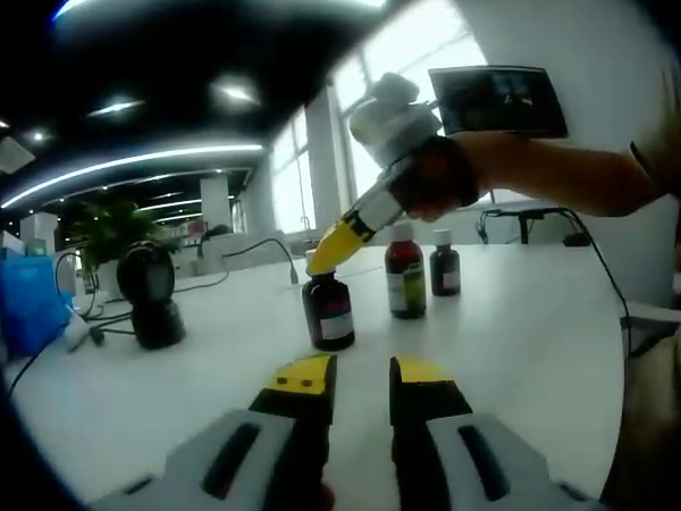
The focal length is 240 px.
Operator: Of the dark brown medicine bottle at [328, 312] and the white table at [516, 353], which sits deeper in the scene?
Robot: dark brown medicine bottle
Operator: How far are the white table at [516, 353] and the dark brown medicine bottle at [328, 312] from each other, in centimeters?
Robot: 17.3
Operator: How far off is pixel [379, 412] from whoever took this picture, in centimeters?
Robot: 12.7
